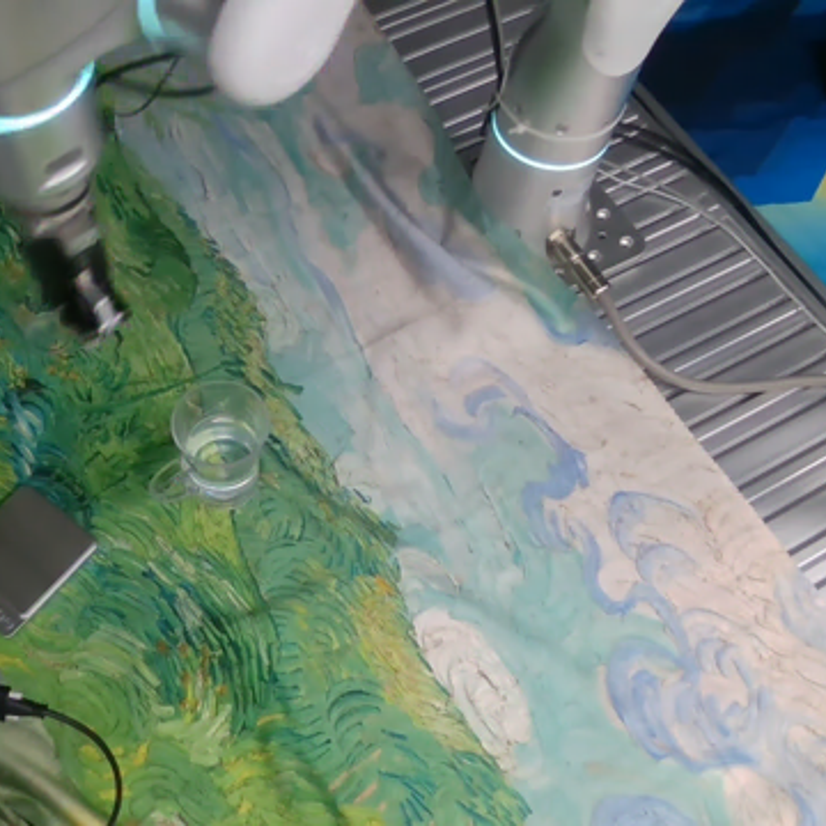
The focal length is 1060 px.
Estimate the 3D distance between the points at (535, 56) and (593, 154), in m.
0.139
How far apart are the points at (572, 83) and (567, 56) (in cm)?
3.0
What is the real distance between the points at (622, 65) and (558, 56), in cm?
5.9
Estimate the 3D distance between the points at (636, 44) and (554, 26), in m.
0.075
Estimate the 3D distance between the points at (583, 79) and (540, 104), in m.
0.054
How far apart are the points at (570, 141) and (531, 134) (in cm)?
3.9
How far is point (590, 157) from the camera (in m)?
1.081
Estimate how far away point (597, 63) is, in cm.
95.2
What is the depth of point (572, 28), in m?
0.933
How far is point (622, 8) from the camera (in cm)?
88.2
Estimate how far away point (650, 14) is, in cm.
91.1
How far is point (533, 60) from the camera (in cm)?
99.5
